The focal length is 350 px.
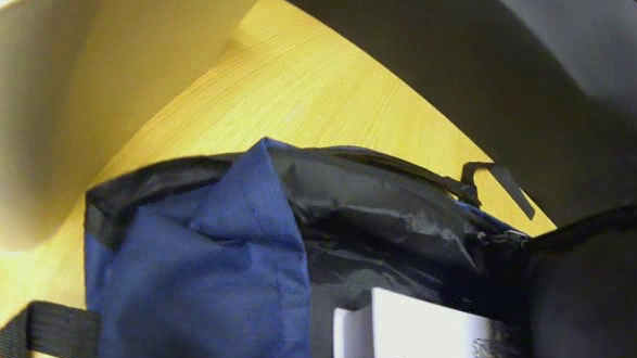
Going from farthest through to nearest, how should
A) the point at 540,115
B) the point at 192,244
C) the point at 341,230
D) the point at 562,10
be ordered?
the point at 540,115, the point at 562,10, the point at 341,230, the point at 192,244

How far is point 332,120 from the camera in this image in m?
0.311

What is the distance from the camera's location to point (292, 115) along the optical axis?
0.926ft

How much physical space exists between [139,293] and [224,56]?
23.2 cm

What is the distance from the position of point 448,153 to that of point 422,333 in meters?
0.317

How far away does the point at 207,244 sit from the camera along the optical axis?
14.3cm

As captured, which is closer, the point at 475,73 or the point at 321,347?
the point at 321,347

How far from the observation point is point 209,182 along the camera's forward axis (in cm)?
16.4

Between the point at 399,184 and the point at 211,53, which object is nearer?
the point at 399,184

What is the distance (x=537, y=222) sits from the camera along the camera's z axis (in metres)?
0.455

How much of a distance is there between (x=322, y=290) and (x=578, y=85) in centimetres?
40.8

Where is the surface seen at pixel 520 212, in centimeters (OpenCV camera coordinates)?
(28.9, 4.6, 43.4)

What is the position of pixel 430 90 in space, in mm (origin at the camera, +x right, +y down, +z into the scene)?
(143, -143, 442)

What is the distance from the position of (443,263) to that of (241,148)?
0.511ft

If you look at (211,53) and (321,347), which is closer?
(321,347)

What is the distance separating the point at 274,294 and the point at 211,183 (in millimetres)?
67

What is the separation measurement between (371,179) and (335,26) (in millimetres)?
337

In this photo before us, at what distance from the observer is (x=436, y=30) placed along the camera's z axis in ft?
1.227

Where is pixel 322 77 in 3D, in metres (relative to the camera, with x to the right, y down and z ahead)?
(-0.001, -0.120, 0.346)

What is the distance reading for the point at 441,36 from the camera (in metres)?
0.378

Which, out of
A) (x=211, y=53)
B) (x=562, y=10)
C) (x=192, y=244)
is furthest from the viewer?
(x=562, y=10)

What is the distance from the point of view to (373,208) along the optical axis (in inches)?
6.69

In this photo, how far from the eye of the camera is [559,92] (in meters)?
0.350
